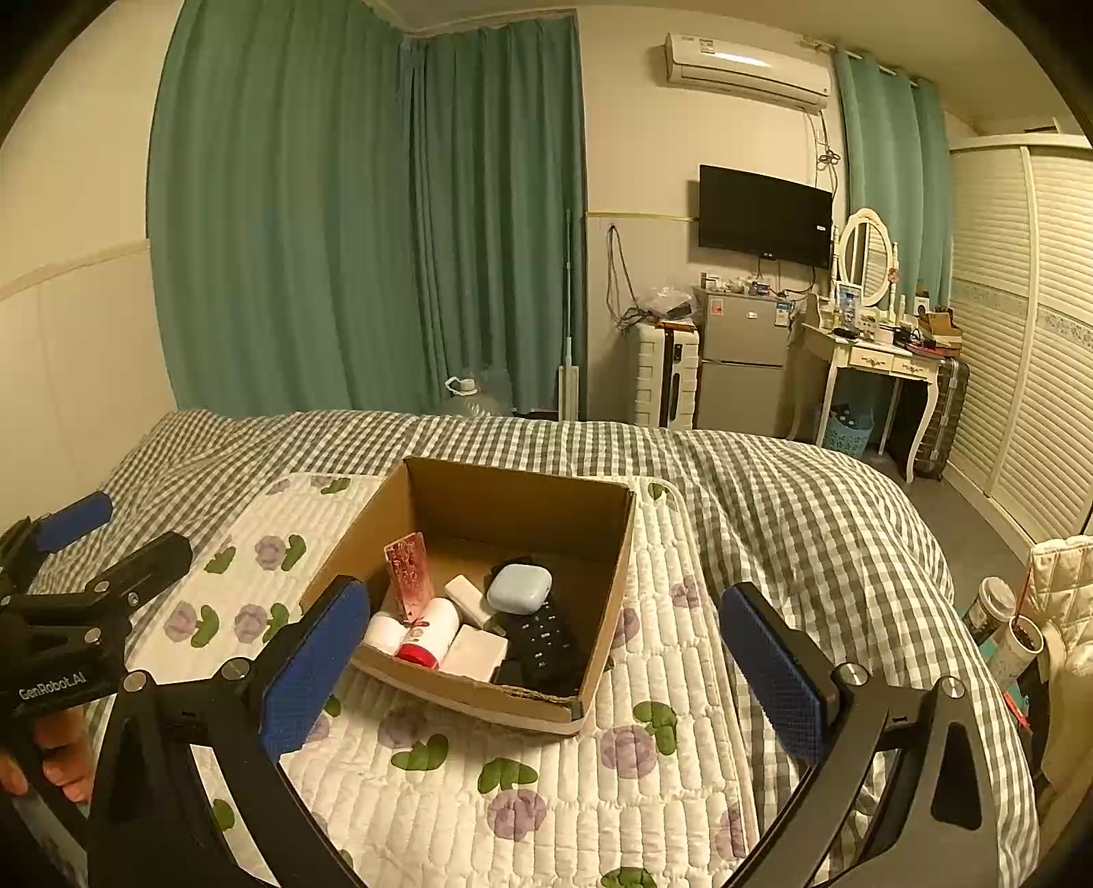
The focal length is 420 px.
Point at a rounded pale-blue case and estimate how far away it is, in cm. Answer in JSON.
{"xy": [520, 588], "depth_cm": 33.2}
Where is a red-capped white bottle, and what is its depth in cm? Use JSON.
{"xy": [427, 632], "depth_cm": 30.8}
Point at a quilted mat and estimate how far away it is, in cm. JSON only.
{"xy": [615, 786], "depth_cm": 22.8}
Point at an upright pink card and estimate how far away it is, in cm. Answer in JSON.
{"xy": [408, 574], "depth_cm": 34.0}
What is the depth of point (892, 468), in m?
1.771
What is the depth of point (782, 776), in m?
0.190
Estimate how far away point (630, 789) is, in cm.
22.3
